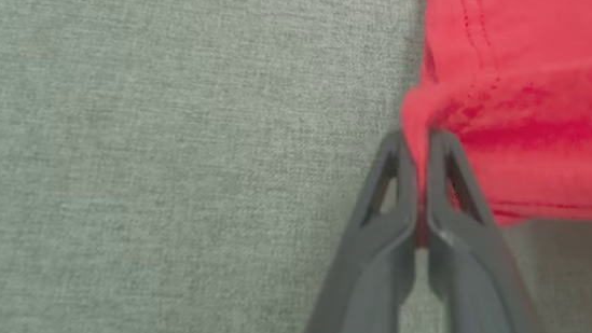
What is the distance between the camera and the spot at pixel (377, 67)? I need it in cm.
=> 15.8cm
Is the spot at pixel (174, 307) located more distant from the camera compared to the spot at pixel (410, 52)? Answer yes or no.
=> no
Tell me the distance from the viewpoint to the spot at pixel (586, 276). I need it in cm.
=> 13.2cm
